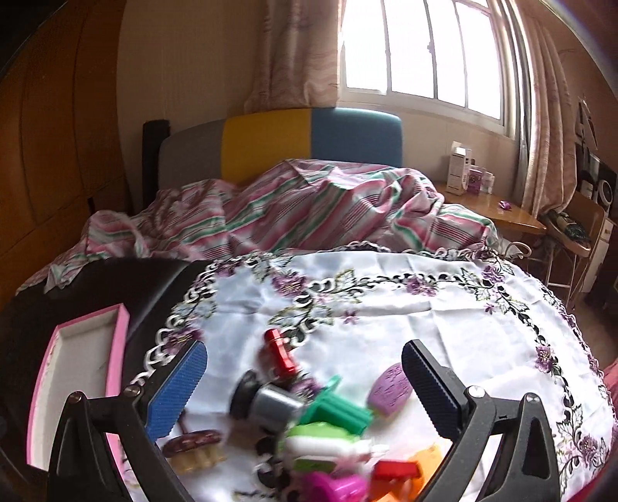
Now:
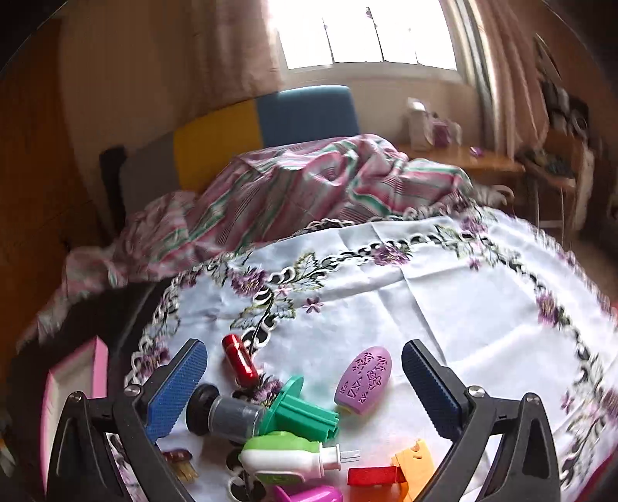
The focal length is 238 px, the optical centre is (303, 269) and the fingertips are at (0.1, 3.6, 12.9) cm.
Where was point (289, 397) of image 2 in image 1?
[332, 393]
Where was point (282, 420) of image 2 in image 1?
[324, 412]
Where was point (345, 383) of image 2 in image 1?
[378, 388]
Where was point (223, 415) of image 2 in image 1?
[266, 402]
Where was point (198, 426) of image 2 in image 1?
[239, 410]
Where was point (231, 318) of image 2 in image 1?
[271, 314]
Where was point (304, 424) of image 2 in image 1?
[344, 419]
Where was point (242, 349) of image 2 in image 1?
[285, 345]
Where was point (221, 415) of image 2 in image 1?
[265, 401]
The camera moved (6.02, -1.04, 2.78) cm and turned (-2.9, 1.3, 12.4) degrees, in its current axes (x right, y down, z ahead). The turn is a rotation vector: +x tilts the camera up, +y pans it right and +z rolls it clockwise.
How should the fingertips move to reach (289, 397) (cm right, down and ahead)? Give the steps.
Same point in image 1: (332, 393)
Lens distortion: too large to triangulate
Depth ≈ 18.9 cm
Right of the camera ≈ -1.2 cm
Down from the camera ≈ 11.3 cm
From the fingertips = (right, down, depth) − fingertips = (-1.2, 11.3, 18.9) − (0.1, 3.6, 12.9) = (-1.3, 7.7, 6.0) cm
Between the fingers? no
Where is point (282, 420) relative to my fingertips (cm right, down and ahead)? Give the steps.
Same point in image 1: (324, 412)
Lens distortion: too large to triangulate
Depth ≈ 17.4 cm
Right of the camera ≈ -1.8 cm
Down from the camera ≈ 12.9 cm
From the fingertips = (right, down, depth) − fingertips = (-1.8, 12.9, 17.4) − (0.1, 3.6, 12.9) = (-1.9, 9.3, 4.5) cm
Between the fingers? no
